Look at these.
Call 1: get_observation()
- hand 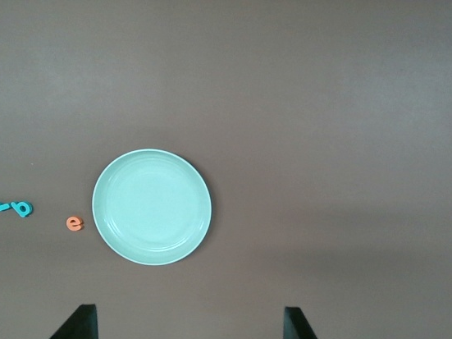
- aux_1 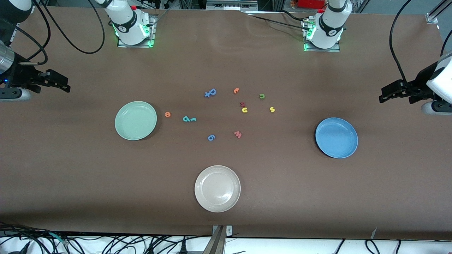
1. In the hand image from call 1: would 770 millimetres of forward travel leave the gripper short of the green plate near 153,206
No.
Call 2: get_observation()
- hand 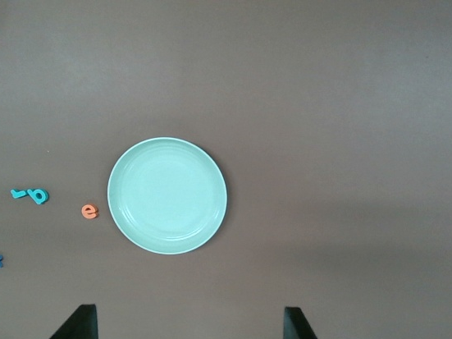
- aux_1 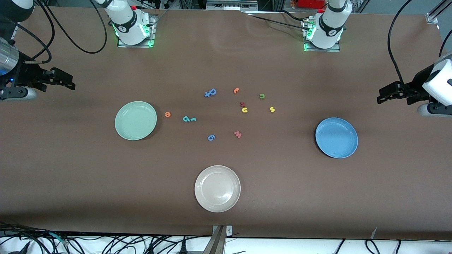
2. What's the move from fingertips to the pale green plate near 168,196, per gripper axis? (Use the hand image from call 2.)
Left 64 millimetres; up 19 millimetres; forward 384 millimetres.
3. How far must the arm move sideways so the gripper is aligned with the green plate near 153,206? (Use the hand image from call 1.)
Left 91 millimetres.
